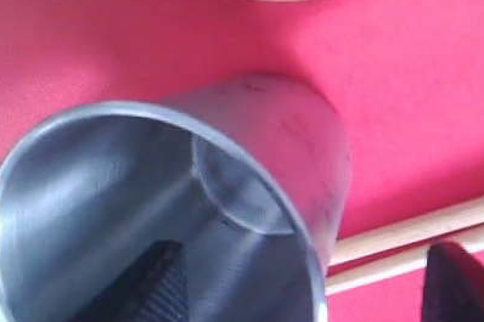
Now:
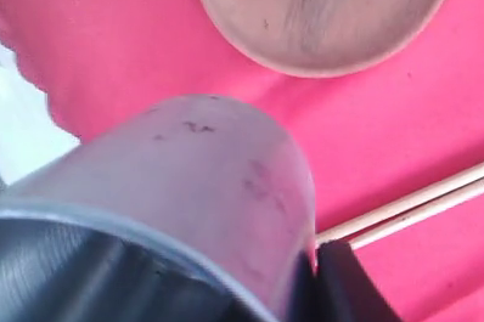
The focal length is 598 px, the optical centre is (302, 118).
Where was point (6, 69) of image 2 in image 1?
out of view
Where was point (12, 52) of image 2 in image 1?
out of view
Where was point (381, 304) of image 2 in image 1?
on the gripper
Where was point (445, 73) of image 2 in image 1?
out of view
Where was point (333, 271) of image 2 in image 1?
on the gripper
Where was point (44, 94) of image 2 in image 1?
out of view
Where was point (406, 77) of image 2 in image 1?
out of view
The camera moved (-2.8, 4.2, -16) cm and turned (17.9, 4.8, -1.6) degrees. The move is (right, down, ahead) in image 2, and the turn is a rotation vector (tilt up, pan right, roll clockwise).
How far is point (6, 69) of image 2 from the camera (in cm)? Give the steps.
Same point in image 1: out of view, so can't triangulate
Depth ≈ 38.3 cm
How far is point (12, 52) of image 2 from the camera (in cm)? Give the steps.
Same point in image 1: out of view, so can't triangulate
Depth ≈ 38.2 cm
